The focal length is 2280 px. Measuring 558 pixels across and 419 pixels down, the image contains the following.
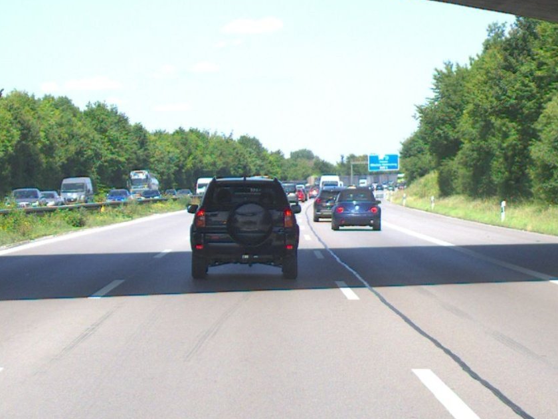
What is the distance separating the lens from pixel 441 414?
49.9ft

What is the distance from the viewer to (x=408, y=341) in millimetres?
22026

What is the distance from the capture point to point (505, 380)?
58.9ft

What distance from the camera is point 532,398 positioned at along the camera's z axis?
1646cm

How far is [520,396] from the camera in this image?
54.2ft

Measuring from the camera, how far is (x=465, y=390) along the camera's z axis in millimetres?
16997

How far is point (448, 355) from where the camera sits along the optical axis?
66.9ft

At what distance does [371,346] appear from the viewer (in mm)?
21424

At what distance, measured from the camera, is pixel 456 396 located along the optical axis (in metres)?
16.5
